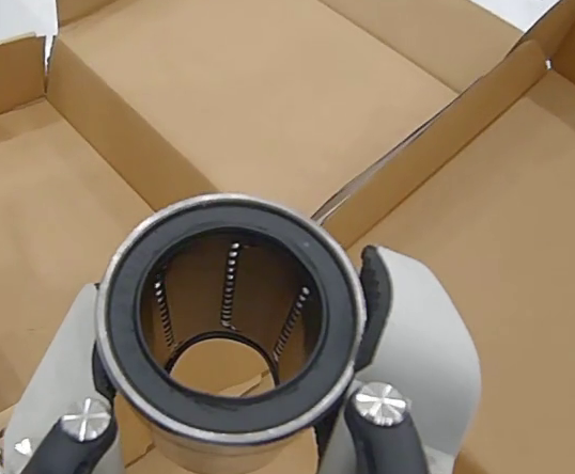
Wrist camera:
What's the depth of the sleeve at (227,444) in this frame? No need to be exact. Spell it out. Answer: Nine centimetres.
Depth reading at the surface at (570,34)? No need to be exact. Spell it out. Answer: Thirty-two centimetres.
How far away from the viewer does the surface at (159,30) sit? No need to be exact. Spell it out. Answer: Forty-six centimetres.
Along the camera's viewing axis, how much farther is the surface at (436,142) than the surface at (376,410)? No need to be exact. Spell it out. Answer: Twenty-three centimetres.
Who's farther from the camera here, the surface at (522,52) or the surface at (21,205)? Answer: The surface at (21,205).
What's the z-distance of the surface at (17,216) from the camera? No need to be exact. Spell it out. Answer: Thirty-nine centimetres.
